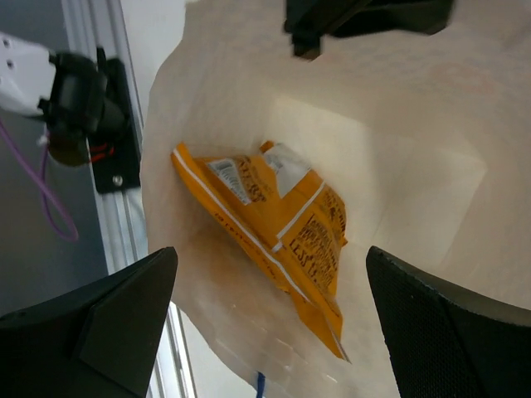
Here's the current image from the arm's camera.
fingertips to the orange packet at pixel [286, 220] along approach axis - 8.0 cm
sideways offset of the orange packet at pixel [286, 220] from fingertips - right by 1.3 cm
